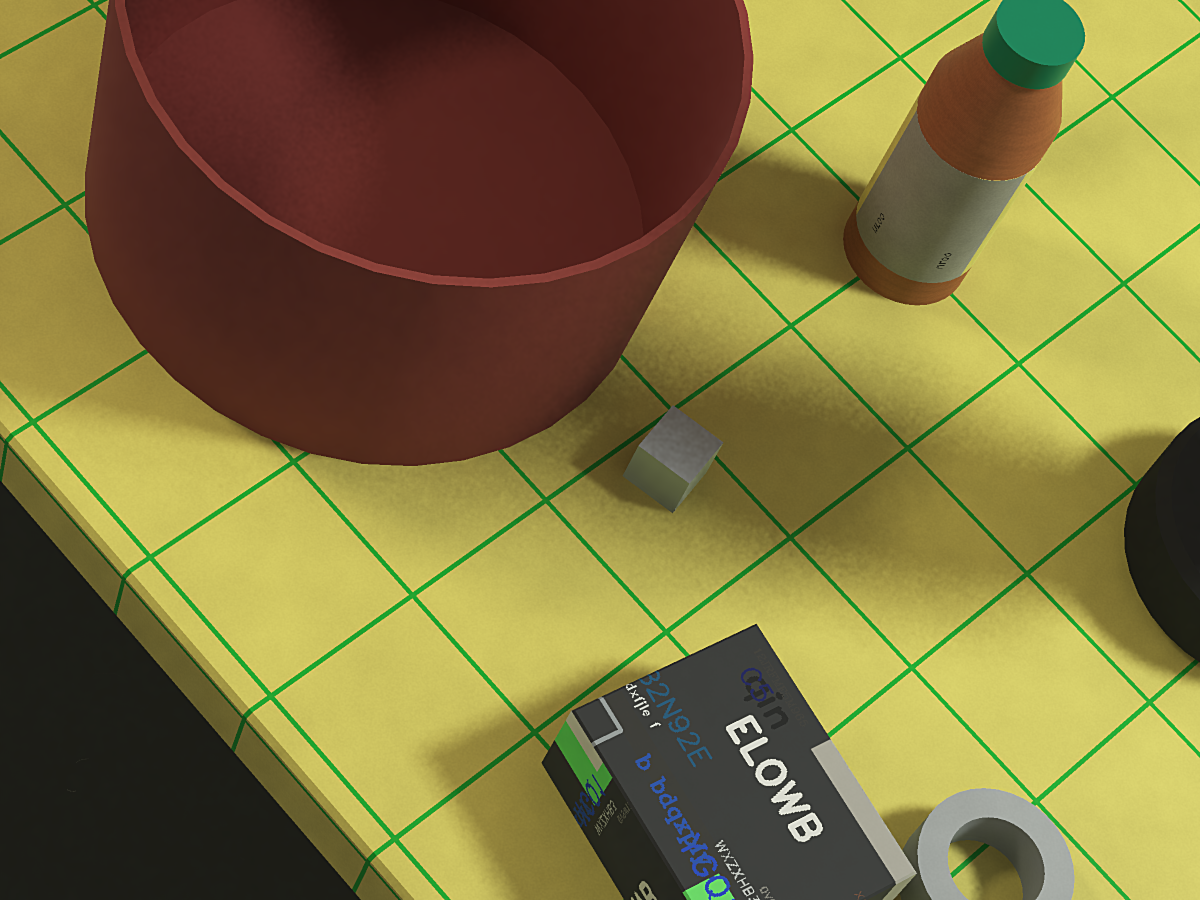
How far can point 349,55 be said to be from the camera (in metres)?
1.070

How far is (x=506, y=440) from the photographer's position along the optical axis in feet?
3.304

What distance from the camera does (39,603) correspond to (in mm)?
1836

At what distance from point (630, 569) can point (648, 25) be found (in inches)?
7.27

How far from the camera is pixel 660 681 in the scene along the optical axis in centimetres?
93.8

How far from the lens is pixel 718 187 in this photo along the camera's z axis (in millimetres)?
1086

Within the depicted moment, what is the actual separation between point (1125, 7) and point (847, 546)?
0.276 meters

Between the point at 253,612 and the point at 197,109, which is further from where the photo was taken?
the point at 197,109

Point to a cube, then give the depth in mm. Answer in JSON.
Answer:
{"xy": [672, 459], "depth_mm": 1002}

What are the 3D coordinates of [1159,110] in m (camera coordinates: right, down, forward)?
(0.209, -0.127, 1.155)

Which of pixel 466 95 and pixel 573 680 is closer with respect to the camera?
pixel 573 680

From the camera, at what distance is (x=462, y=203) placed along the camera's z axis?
1.051 metres

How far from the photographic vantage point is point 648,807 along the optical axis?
91.6cm

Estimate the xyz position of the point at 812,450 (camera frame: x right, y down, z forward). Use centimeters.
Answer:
(7.2, 0.0, 104.2)

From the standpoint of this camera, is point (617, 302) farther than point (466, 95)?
No

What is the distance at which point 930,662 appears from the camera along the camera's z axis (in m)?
1.013

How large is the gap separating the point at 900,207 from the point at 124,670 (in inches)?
35.37

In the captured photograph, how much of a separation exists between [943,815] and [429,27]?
333 mm
